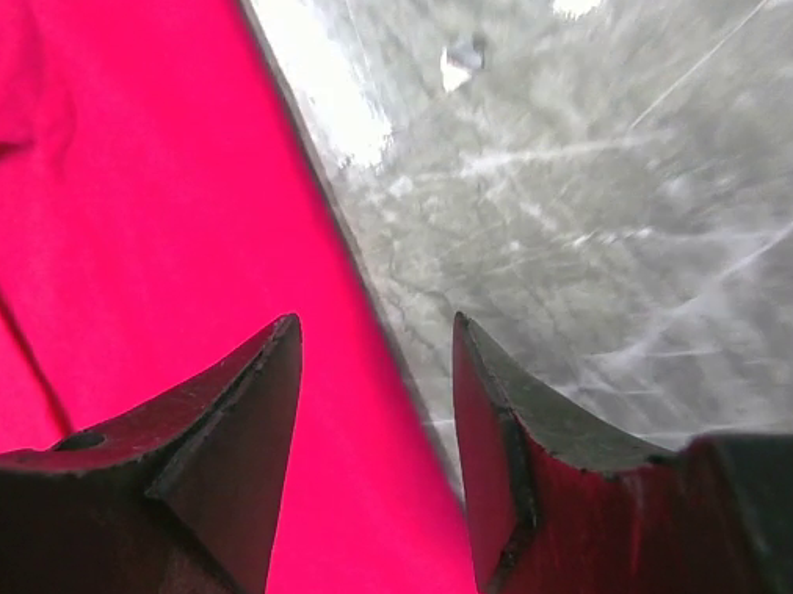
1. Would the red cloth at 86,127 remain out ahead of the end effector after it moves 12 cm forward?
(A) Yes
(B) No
(B)
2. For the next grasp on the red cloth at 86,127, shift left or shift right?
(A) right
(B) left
(B)
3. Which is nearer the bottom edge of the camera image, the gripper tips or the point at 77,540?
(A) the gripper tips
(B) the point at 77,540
(B)
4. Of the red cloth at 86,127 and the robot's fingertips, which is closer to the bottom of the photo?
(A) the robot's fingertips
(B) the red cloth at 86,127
(A)
